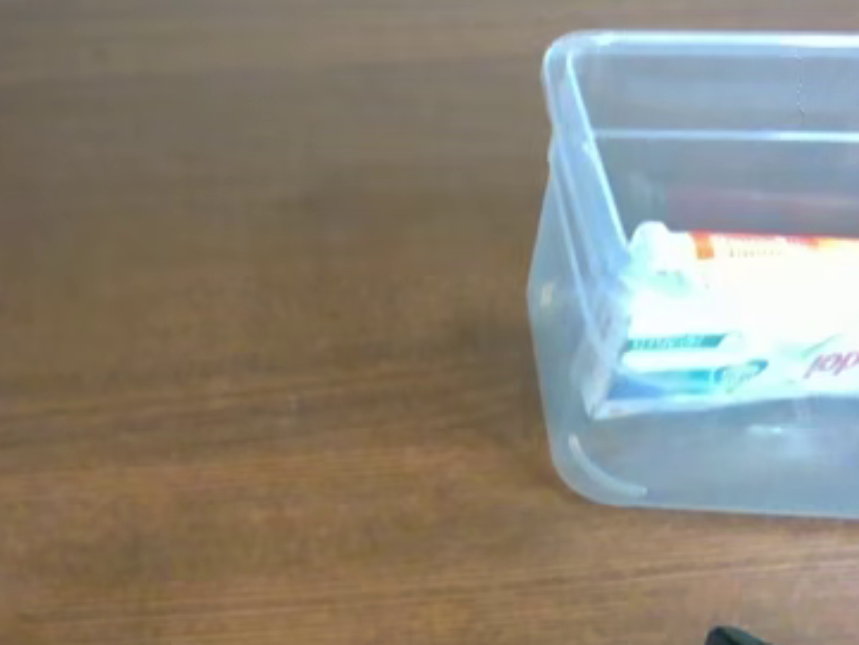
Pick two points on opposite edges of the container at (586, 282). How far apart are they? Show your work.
Actual size ≈ 15.2 cm
Edge pixels: (805, 514), (811, 33)
Size in the image = √((811 − 805)² + (514 − 33)²) = 481 px
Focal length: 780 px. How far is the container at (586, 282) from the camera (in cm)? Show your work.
Distance from the camera = focal length × actual size ÷ size in the image = 780 × 15.2 ÷ 481 = 24.6 cm
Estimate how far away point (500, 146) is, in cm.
38.9
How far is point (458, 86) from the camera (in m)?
0.428
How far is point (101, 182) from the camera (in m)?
0.374
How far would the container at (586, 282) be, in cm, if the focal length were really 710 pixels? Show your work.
Distance from the camera = focal length × actual size ÷ size in the image = 710 × 15.2 ÷ 481 = 22.4 cm
